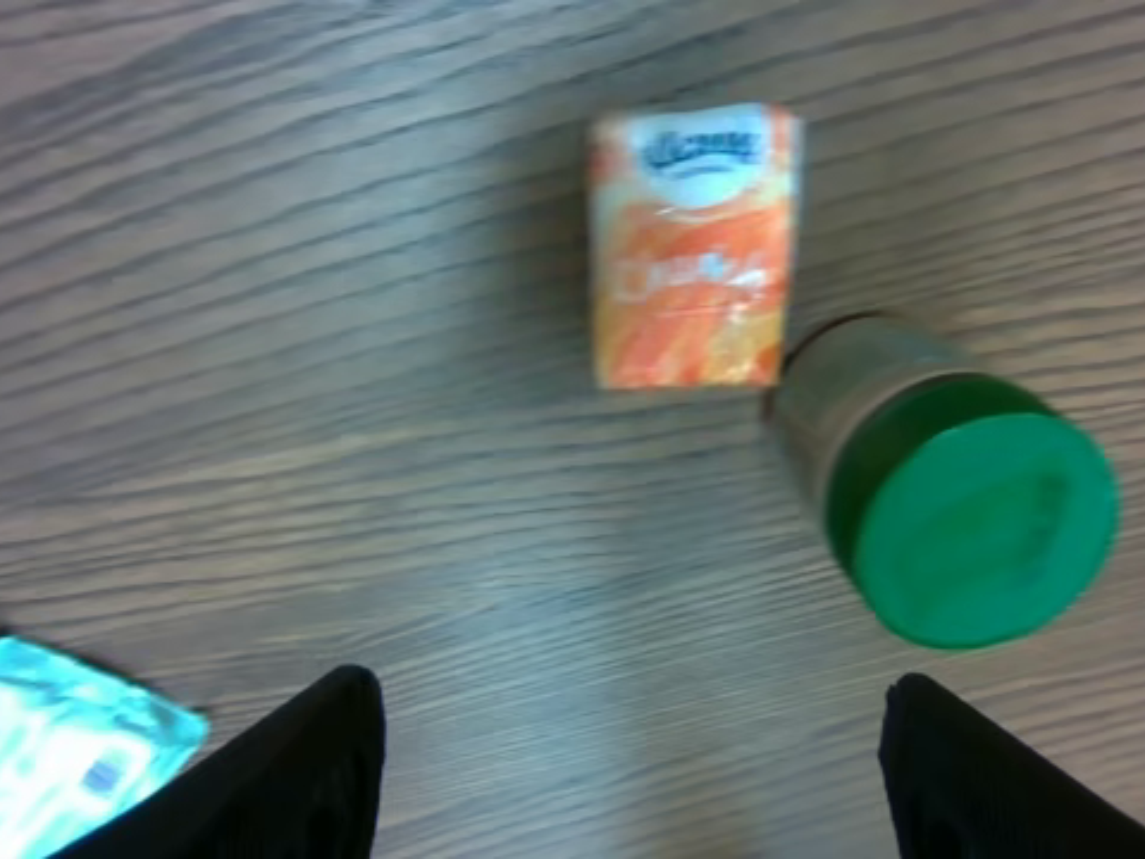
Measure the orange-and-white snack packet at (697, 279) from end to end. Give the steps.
True span ≈ 7.3 cm
Opposite edges: (694, 114), (699, 386)
Span in pixels = √((699 - 694)² + (386 - 114)²) = 272 px
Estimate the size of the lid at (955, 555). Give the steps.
True span ≈ 6.3 cm
Opposite edges: (879, 617), (1095, 444)
Span in pixels = √((1095 - 879)² + (617 - 444)²) = 277 px
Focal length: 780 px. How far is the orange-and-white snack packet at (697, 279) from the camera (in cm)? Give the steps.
Depth = focal length × true span / span in pixels = 780 × 7.3 / 272 = 20.9 cm
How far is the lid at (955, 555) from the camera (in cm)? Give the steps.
Depth = focal length × true span / span in pixels = 780 × 6.3 / 277 = 17.7 cm
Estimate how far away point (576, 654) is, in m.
0.287
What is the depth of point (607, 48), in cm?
21.0
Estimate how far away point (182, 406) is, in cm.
23.5
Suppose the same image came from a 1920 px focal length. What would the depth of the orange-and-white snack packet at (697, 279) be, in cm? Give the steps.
Depth = focal length × true span / span in pixels = 1920 × 7.3 / 272 = 51.5 cm
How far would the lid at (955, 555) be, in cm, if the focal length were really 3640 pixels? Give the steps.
Depth = focal length × true span / span in pixels = 3640 × 6.3 / 277 = 82.8 cm
